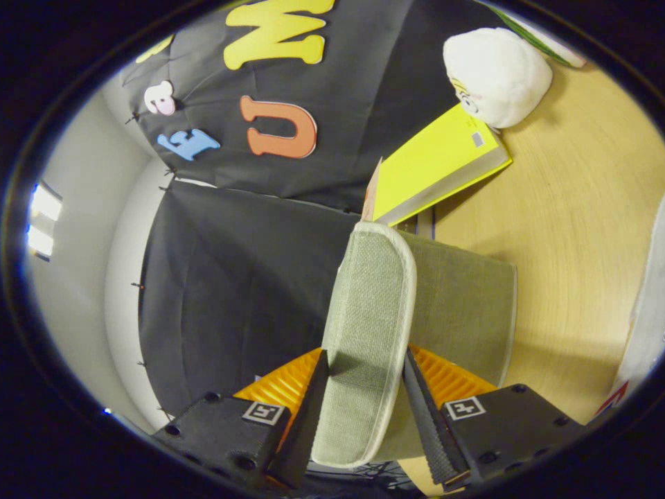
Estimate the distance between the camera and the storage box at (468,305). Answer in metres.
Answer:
0.152 meters.
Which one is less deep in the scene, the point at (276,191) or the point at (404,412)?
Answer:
The point at (404,412).
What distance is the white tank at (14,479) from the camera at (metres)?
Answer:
No white tank visible.
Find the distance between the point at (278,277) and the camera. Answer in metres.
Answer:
0.968 meters.
